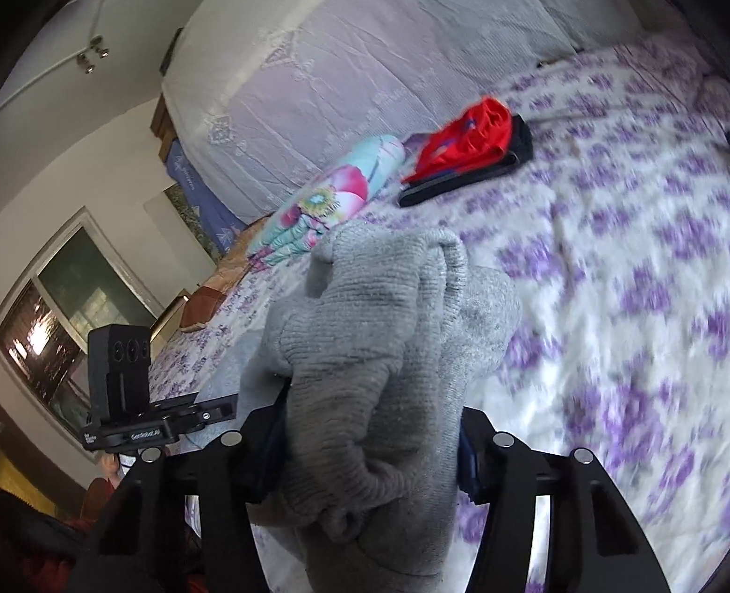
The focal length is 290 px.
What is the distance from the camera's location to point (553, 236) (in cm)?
22.0

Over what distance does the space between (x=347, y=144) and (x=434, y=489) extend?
3.205 feet

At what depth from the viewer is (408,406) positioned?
82 mm

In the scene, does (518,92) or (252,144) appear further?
(252,144)

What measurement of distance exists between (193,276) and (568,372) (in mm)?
2046

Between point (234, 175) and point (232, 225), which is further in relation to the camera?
point (232, 225)

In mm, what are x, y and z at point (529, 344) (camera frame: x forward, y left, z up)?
(161, -105, -30)

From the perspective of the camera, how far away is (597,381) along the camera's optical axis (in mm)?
114

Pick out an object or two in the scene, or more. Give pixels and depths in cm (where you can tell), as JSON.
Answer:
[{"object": "pants", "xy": [381, 328], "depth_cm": 8.6}, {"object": "bedspread", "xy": [624, 271]}, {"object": "red garment", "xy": [465, 132], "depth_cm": 42.3}]

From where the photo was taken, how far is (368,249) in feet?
0.334

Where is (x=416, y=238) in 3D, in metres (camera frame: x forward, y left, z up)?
(0.096, -0.018, 0.020)

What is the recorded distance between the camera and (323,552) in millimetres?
73

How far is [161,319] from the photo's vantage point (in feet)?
4.902

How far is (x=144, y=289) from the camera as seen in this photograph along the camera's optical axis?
1457 mm

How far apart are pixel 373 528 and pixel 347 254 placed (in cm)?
9.8

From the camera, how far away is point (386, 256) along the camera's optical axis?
0.315ft

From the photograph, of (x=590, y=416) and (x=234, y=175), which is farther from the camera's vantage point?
(x=234, y=175)

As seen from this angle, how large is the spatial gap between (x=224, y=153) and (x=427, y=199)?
3.302ft
